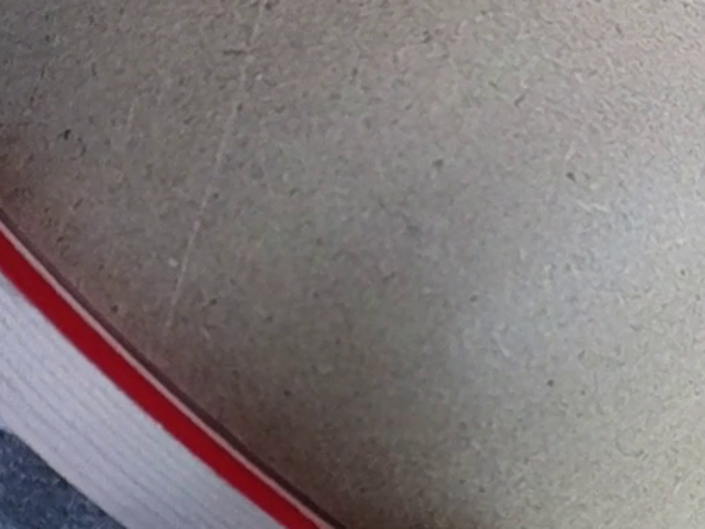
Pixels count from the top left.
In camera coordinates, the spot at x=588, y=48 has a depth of 7.1 cm.
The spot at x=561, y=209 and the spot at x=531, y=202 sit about 0.5 cm from each other.
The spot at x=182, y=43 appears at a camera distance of 6.6 cm.
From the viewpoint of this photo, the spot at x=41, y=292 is 6.7 cm away.
